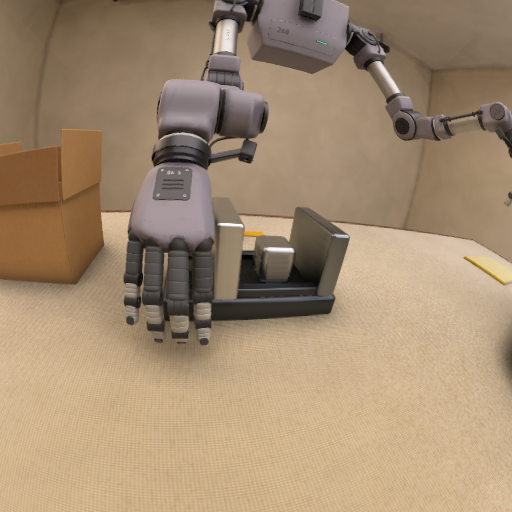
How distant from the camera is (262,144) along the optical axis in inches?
82.18

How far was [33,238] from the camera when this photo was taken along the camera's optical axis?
23.7cm

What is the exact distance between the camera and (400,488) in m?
0.10

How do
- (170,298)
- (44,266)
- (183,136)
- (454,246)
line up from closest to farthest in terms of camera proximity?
(170,298)
(183,136)
(44,266)
(454,246)

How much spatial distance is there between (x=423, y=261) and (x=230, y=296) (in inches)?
22.24

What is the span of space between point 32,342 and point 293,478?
0.930 ft

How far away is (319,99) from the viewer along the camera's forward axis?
1.98 metres

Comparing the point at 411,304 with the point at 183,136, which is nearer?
the point at 183,136

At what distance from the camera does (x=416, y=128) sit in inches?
20.96

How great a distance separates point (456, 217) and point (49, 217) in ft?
10.28

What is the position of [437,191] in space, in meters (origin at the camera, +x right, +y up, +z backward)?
(2.190, 0.778, -2.301)

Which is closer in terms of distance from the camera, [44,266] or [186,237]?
[186,237]

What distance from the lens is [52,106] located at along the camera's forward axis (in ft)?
4.58

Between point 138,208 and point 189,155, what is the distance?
0.238 ft

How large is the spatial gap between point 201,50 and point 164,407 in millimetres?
2407

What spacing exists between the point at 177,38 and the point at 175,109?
7.294 feet

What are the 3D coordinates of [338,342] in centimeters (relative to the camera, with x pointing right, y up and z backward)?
(9.7, -10.2, -26.3)

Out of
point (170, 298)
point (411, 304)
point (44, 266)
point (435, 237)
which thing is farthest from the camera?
point (435, 237)

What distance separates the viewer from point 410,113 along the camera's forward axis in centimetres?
52.8

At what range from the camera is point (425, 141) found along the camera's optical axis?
7.765 ft

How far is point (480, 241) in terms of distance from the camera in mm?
1761

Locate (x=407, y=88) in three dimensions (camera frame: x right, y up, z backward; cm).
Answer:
(182.0, 201.3, -203.7)

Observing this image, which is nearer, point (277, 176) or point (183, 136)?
point (183, 136)
